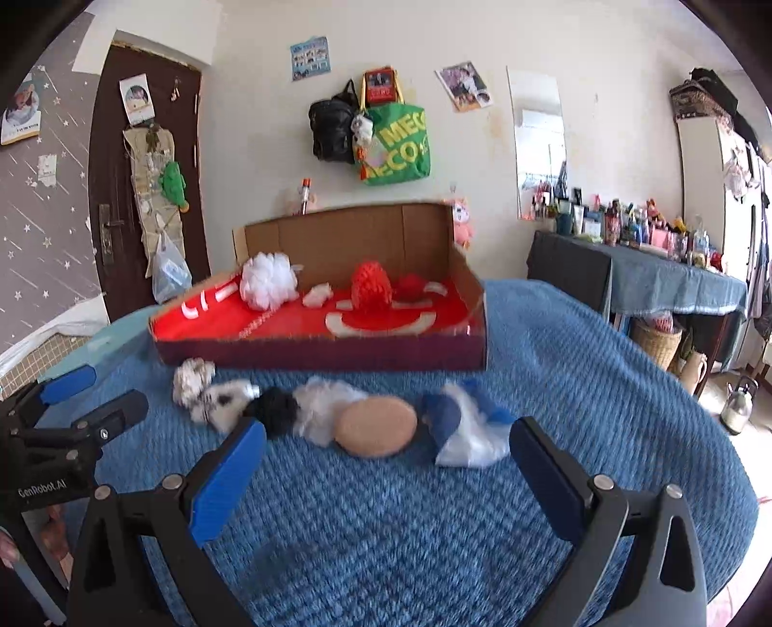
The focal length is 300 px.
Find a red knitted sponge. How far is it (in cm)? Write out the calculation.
Location: (371, 288)
Edges: (351, 286), (391, 286)
Size in the image = 391 - 351 = 40 px
Physical size: about 5.3 cm
Distance = focal length * physical size / size in the image = 300 * 5.3 / 40 = 39.8 cm
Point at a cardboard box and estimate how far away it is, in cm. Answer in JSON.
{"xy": [411, 238], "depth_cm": 44.5}
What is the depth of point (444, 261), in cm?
45.4
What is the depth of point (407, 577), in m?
0.10
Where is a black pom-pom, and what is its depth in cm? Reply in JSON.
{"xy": [274, 408], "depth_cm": 17.9}
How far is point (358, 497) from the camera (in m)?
0.14
